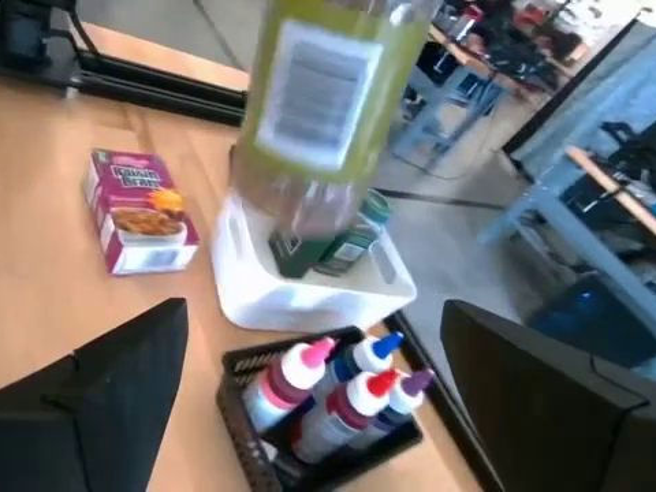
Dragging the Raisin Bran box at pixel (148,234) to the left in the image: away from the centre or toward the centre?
Away from the centre
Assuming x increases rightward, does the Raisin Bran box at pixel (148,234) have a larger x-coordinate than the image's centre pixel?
No
